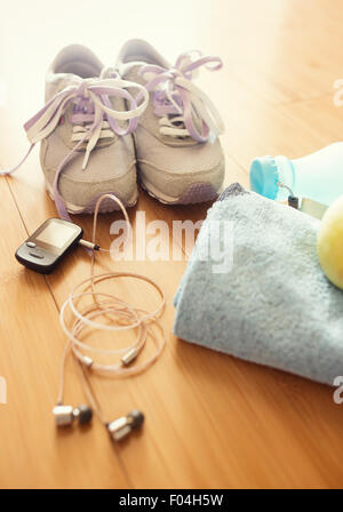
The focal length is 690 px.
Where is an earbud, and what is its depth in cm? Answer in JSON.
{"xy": [72, 415], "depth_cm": 53.3}
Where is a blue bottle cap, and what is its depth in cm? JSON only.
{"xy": [264, 176], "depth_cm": 67.8}
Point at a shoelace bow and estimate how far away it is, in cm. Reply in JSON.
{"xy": [183, 98], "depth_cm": 70.4}
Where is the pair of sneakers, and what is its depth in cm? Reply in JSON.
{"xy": [128, 129], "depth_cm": 69.6}
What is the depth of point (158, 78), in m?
0.703
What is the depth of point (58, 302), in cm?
60.7
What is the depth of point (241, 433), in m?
0.537
